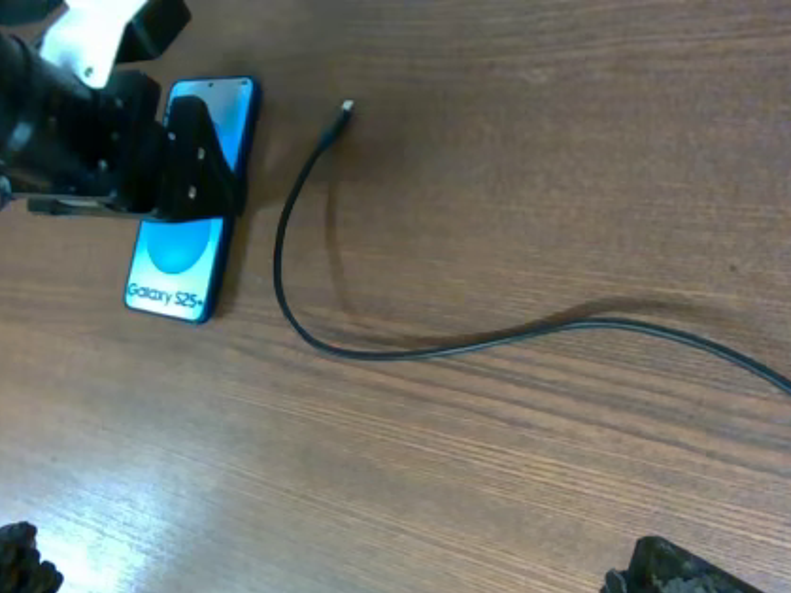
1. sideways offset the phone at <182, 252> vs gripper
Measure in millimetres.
left by 102 millimetres
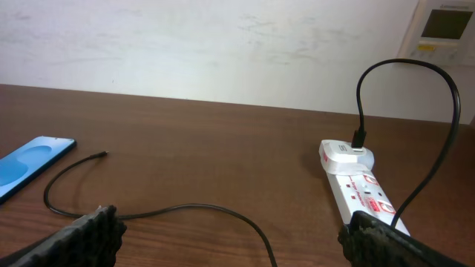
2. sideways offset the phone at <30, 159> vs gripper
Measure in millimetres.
left by 319 millimetres
